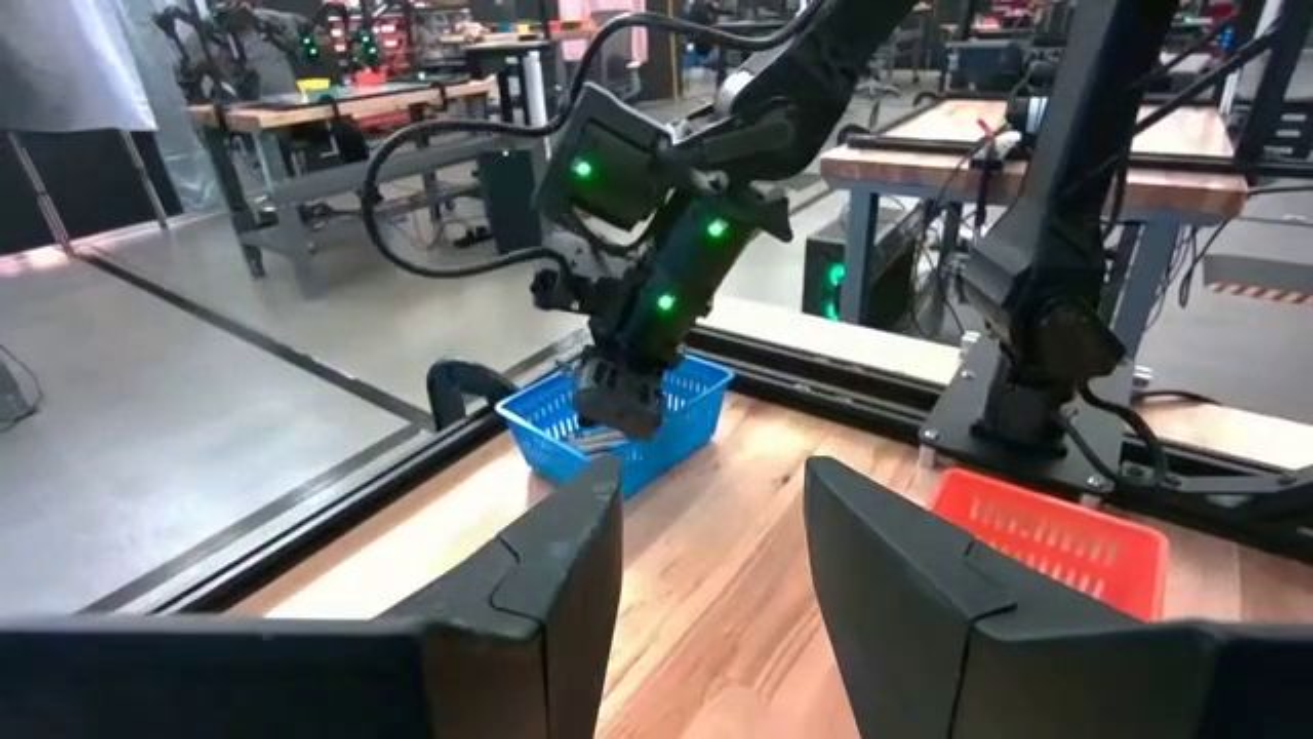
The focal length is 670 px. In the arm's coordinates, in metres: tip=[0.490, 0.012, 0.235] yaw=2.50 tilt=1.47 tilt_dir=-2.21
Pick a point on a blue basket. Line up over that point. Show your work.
Blue basket: at (522, 409)
Going straight down, the gripper lands: below the image
Error right in the image: about -0.123 m
Error up in the image: about 0.356 m
Image right, in the arm's axes = (cos(yaw), sin(yaw)) = (cos(2.50), sin(2.50)) = (-0.801, 0.598)
Image up, in the arm's axes = (-sin(yaw), cos(yaw)) = (-0.598, -0.801)
Move = error right * image right + error up * image up = -0.123 * (-0.801, 0.598) + 0.356 * (-0.598, -0.801) = (-0.114, -0.359) m
Target = tip + move = (0.490, 0.012) + (-0.114, -0.359) = (0.376, -0.347) m
Length of the move = sqrt((-0.114)^2 + (-0.359)^2) = 0.377 m
Lined up before the move (within 0.02 m)? 0.377 >= 0.02, so no
